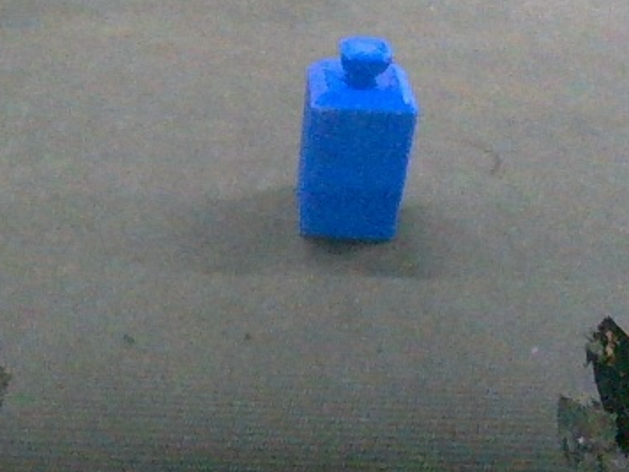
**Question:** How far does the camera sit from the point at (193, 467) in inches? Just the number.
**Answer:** 10.1

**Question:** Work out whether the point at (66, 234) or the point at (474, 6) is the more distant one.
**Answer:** point at (474, 6)

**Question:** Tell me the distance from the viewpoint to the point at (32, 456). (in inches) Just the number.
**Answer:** 9.8

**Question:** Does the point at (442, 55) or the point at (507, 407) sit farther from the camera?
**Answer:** point at (442, 55)

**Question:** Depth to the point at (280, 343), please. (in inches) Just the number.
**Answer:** 11.4

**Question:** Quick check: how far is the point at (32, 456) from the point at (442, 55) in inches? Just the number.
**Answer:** 17.1

